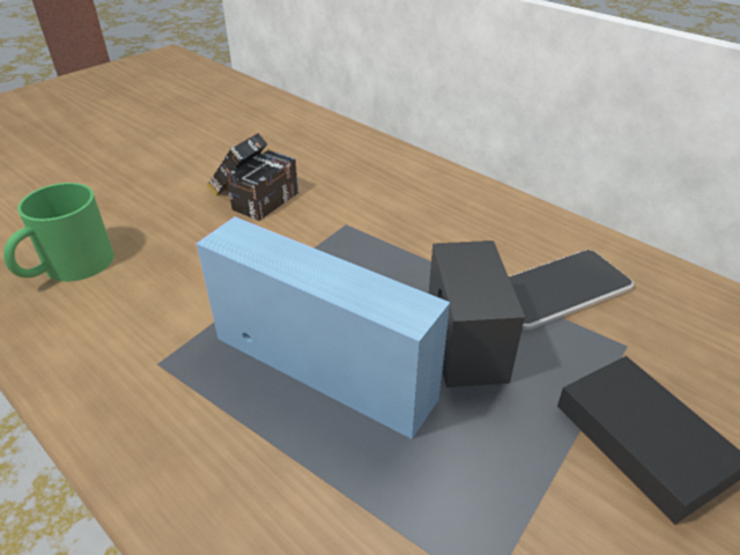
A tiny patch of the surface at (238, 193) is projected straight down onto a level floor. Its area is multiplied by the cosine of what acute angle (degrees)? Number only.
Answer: 90
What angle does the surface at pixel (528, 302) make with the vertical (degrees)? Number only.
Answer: 90
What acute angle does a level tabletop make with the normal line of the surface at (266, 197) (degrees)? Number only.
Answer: 0
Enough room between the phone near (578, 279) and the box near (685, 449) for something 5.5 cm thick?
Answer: Yes.
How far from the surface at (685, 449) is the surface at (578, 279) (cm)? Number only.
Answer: 22.4
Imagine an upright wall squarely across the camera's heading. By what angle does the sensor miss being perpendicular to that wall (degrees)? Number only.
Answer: 50
